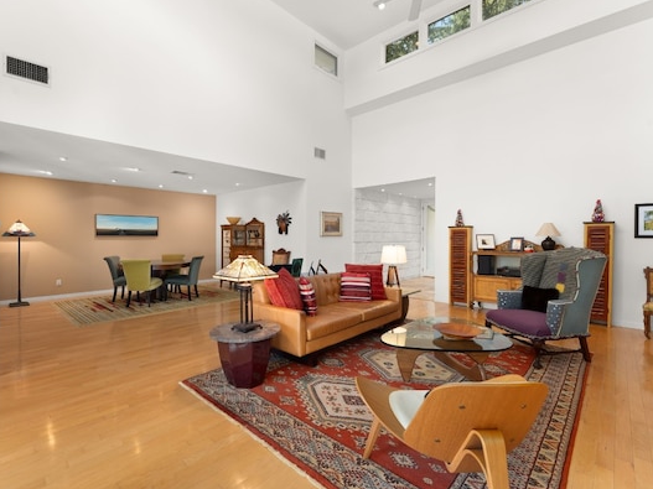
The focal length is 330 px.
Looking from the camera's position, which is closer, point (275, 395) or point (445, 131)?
point (275, 395)

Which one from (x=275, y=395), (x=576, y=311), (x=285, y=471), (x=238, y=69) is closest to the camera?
(x=285, y=471)

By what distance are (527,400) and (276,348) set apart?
242 cm

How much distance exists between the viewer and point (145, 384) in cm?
283

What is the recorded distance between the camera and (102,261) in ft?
24.3

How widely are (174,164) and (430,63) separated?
205 inches

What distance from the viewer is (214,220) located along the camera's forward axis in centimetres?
962

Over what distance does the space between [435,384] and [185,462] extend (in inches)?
81.9

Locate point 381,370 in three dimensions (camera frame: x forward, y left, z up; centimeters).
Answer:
(325, -51, -121)

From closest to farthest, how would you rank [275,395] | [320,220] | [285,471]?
[285,471] → [275,395] → [320,220]

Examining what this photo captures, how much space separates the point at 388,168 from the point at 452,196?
1.62 metres

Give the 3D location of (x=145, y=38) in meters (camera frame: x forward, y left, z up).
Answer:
(4.63, 2.64, 3.00)

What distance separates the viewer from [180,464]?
6.06 feet

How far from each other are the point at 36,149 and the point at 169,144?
184cm

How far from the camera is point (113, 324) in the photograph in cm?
470

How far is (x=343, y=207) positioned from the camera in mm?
7997

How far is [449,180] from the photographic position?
665 centimetres

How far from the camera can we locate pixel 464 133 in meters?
6.48

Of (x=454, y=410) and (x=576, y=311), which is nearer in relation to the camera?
(x=454, y=410)

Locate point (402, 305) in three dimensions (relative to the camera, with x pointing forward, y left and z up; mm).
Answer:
(4708, -1036, -838)

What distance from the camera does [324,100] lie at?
751 centimetres

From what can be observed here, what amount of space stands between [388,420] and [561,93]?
6125mm

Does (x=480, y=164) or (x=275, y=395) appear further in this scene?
(x=480, y=164)
